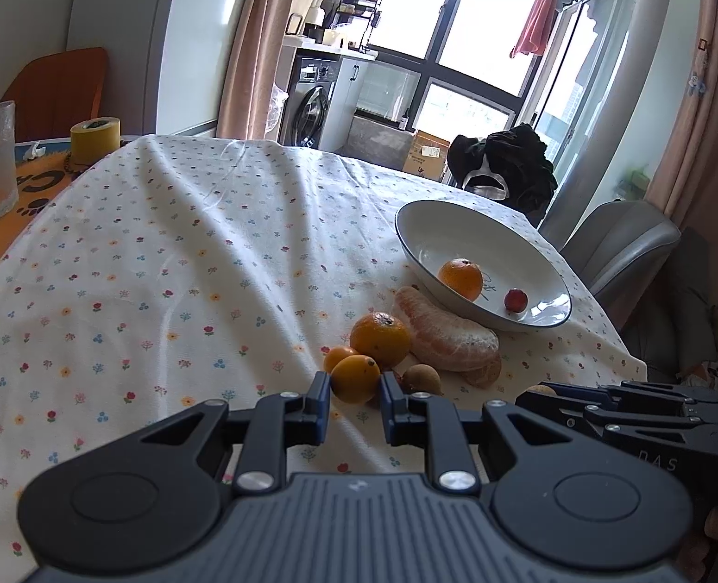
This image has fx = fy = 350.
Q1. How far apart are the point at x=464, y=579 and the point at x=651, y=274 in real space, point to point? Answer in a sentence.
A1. The distance of the point at x=464, y=579 from the point at x=651, y=274 is about 1448 mm.

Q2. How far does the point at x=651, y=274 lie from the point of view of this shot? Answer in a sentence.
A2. The point at x=651, y=274 lies at roughly 964 mm from the camera.

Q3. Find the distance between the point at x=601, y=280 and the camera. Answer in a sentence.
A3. From the viewpoint of this photo, the point at x=601, y=280 is 867 mm away.

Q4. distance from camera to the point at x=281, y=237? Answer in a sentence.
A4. The point at x=281, y=237 has a depth from the camera of 321 mm.

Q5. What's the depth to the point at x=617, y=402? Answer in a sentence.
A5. Measured from the camera, the point at x=617, y=402 is 163 mm away.

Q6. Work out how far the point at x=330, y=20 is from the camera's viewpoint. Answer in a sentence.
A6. From where the picture was taken, the point at x=330, y=20 is about 2132 mm away.

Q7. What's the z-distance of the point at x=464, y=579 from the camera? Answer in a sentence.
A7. From the viewpoint of this photo, the point at x=464, y=579 is 35 mm away.

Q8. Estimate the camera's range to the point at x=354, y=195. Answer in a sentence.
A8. The point at x=354, y=195 is at a depth of 432 mm.

